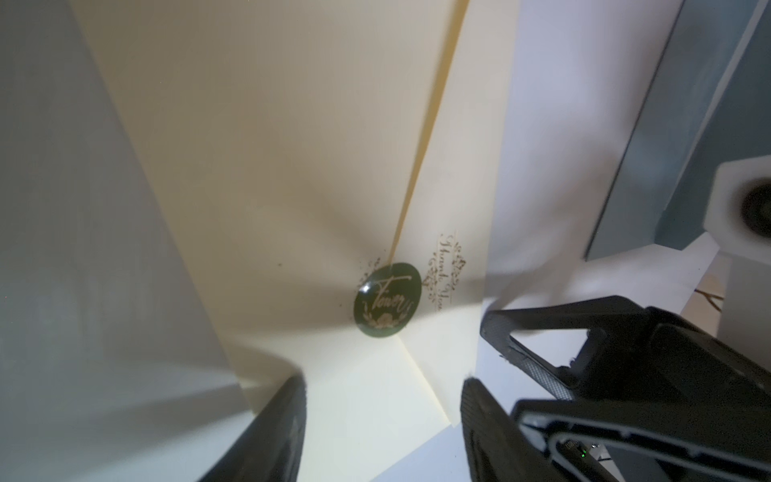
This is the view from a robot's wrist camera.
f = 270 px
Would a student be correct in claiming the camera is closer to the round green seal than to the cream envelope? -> No.
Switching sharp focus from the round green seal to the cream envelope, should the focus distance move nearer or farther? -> Nearer.
